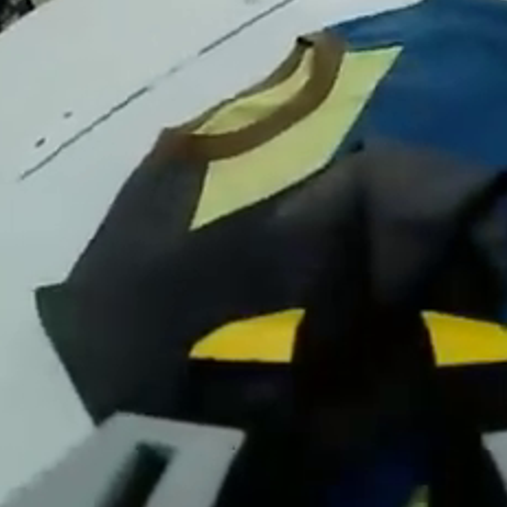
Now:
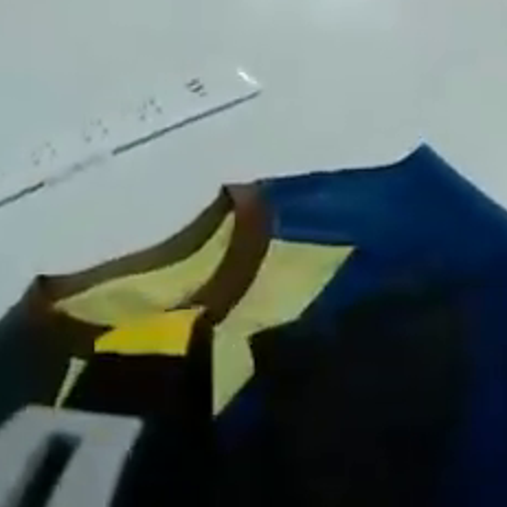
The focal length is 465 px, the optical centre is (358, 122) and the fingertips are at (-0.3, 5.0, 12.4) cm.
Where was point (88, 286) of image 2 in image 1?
[211, 117]
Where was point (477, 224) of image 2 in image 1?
[492, 13]
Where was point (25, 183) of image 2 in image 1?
[129, 92]
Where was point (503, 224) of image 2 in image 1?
out of view
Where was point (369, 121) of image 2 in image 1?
out of view
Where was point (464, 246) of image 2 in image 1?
[486, 27]
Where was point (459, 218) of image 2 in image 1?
[478, 13]
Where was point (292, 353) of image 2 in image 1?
[373, 112]
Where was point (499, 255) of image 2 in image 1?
out of view
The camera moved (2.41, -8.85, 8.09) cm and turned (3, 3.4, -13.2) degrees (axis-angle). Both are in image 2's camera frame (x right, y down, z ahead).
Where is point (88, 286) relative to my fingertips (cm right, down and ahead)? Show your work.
Match in image 1: (211, 117)
Lens distortion: too large to triangulate
Estimated depth: about 18.4 cm
Right of the camera: about -12.9 cm
Down from the camera: about 7.8 cm
Offset = (right, down, depth) - fingertips = (-12.9, 7.8, 18.4) - (-0.3, 5.0, 12.4) = (-12.6, 2.8, 6.0) cm
Would closing now pinch that exact spot? no
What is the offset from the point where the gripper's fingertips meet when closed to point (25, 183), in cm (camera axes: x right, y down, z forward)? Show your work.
Match in image 1: (129, 92)
Lens distortion: too large to triangulate
Estimated depth: about 24.4 cm
Right of the camera: about -21.8 cm
Down from the camera: about 4.0 cm
Offset = (right, down, depth) - fingertips = (-21.8, 4.0, 24.4) - (-0.3, 5.0, 12.4) = (-21.5, -1.0, 12.0) cm
Would closing now pinch that exact spot? no
